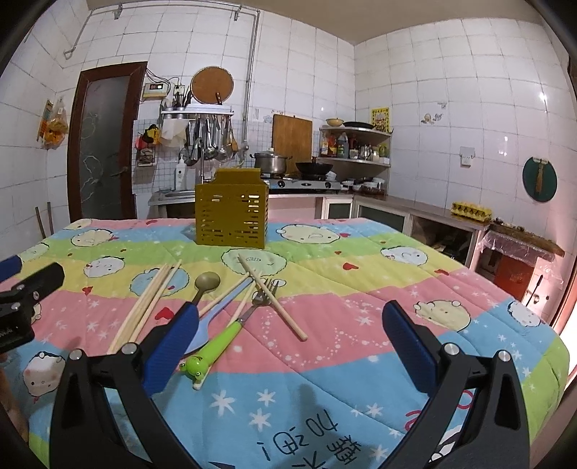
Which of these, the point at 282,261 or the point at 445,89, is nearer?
the point at 282,261

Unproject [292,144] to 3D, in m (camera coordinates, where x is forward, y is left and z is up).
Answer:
(1.966, -0.031, 0.867)

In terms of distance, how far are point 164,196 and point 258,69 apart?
55.51 inches

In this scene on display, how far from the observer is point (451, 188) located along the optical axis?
4.905 feet

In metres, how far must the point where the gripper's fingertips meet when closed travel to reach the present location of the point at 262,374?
0.086

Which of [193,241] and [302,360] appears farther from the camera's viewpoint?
[193,241]

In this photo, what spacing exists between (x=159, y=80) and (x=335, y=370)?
201.4 centimetres

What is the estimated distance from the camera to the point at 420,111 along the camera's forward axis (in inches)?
62.22

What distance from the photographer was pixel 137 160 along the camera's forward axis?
122.1 centimetres

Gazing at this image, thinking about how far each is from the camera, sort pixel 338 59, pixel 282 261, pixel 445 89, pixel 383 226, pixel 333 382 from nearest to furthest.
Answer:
pixel 333 382
pixel 282 261
pixel 383 226
pixel 445 89
pixel 338 59

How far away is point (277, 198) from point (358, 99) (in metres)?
1.787

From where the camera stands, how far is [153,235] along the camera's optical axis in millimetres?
474

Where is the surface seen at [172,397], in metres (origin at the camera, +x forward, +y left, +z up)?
(0.118, 0.088, -0.122)

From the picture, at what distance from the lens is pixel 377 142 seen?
80.22 inches

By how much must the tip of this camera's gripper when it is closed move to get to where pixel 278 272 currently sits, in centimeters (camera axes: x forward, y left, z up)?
(21.5, 1.8, -2.0)

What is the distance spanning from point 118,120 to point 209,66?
0.872 metres

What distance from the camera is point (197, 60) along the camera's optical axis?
51.24 inches

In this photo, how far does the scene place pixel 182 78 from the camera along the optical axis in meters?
1.304

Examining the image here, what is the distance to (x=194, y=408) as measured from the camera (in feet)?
0.375

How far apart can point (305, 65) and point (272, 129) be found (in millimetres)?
868

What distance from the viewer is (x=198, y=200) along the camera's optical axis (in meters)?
0.430

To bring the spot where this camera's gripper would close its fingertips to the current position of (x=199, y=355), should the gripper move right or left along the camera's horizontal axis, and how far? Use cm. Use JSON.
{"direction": "left", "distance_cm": 7.6}

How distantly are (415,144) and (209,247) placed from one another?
6.778 feet

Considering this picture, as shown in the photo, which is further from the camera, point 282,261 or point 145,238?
point 145,238

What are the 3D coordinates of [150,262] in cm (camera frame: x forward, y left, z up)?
(34.1, 25.0, -4.5)

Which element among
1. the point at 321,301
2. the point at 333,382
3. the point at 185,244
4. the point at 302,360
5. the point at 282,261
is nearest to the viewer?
the point at 333,382

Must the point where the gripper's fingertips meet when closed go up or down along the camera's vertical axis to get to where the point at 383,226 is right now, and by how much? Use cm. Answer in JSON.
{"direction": "up", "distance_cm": 6.6}
